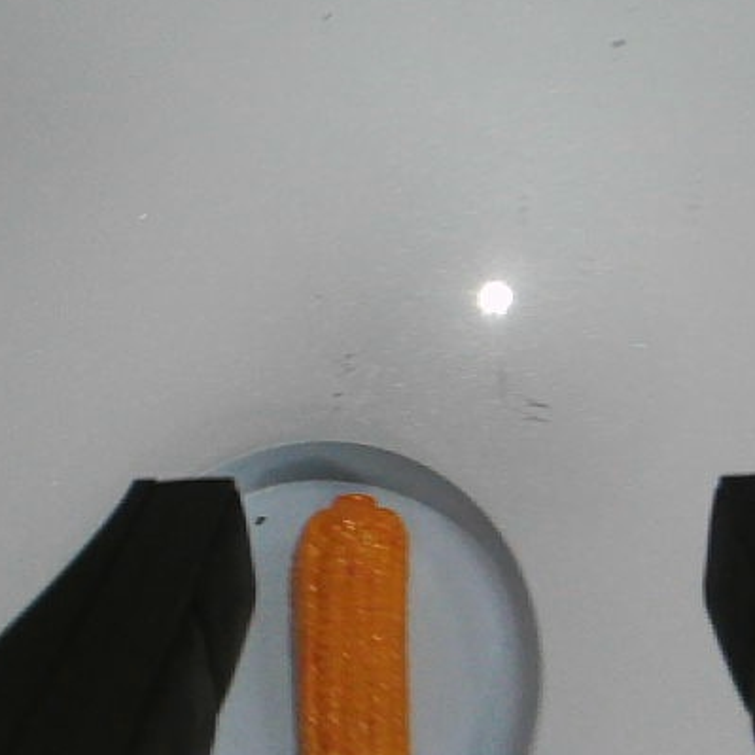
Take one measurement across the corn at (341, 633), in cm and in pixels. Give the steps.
Physical size ≈ 4.0 cm
Edge pixels: (296, 634), (406, 633)
Size in the image = √((406 − 296)² + (634 − 633)²) = 110 px
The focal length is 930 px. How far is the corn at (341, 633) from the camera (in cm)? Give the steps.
Distance = focal length × physical size ÷ size in the image = 930 × 4.0 ÷ 110 = 33.8 cm
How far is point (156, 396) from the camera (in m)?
0.42
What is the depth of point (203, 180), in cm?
46.9
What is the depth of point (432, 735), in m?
0.36
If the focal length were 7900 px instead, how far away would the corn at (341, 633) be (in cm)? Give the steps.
Distance = focal length × physical size ÷ size in the image = 7900 × 4.0 ÷ 110 = 287.3 cm
